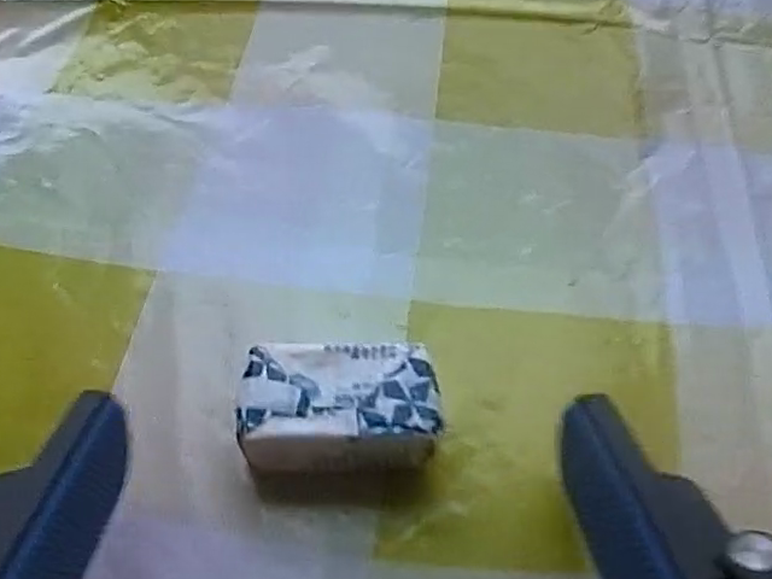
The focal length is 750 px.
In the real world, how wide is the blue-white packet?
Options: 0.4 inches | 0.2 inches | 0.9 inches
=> 0.9 inches
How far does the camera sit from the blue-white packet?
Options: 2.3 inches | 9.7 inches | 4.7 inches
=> 4.7 inches
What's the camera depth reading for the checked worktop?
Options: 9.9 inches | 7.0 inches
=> 7.0 inches
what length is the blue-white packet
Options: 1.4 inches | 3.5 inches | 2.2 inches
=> 1.4 inches
